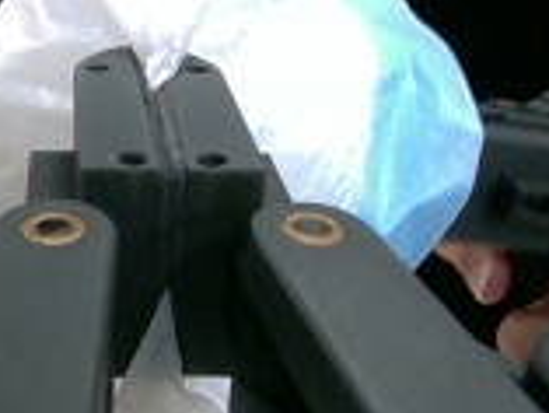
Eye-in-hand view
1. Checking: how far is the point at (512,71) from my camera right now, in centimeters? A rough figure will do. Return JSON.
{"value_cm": 120}
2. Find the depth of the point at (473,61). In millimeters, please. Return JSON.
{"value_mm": 1212}
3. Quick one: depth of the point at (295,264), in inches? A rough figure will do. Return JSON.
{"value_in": 3}
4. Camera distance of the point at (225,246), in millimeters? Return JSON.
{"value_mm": 89}
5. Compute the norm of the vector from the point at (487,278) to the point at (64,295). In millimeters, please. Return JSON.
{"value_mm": 167}
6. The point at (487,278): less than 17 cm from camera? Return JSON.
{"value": false}
